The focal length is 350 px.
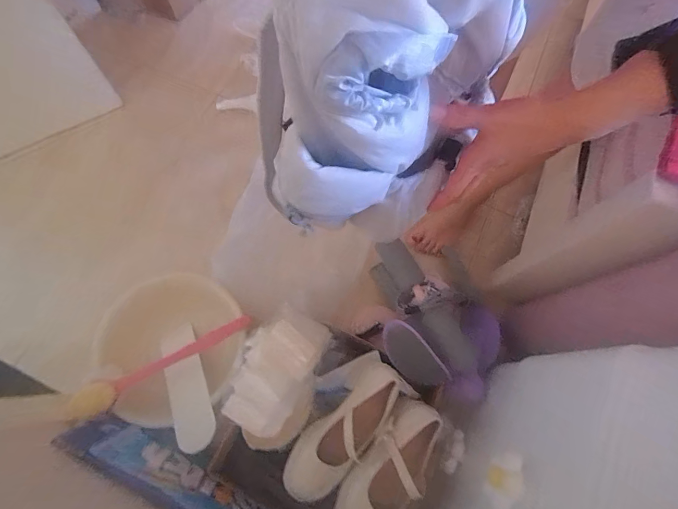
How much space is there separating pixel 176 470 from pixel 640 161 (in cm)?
80.9

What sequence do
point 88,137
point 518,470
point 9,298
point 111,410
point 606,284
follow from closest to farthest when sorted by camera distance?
1. point 518,470
2. point 606,284
3. point 111,410
4. point 9,298
5. point 88,137

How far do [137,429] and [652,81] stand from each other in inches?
30.71

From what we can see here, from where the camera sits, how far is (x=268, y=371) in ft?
1.634

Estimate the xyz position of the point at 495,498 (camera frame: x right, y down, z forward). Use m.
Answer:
(0.180, 0.280, 0.399)

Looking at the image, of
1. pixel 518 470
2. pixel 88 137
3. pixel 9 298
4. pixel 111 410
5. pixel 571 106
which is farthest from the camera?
pixel 88 137

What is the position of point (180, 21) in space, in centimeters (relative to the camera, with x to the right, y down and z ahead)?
(-47.4, -69.5, 103.8)

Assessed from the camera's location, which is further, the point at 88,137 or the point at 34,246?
the point at 88,137

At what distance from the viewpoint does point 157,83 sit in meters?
0.994

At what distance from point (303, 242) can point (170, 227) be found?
33.5 centimetres

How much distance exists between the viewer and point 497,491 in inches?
15.72

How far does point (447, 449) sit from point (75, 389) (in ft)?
2.203

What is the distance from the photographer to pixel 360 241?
0.807 metres

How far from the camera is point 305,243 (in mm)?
780

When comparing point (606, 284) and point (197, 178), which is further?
point (197, 178)

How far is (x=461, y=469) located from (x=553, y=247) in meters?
0.388

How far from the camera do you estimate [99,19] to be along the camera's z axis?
98.3 cm

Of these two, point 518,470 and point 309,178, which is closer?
point 309,178

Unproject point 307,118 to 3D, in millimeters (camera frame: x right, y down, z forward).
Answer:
(-24, -103, 263)

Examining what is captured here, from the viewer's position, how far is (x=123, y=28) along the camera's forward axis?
0.992 meters

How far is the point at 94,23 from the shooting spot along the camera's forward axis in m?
0.968

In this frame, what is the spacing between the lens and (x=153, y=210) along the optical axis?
862 mm

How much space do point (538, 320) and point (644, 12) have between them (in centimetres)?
44.8
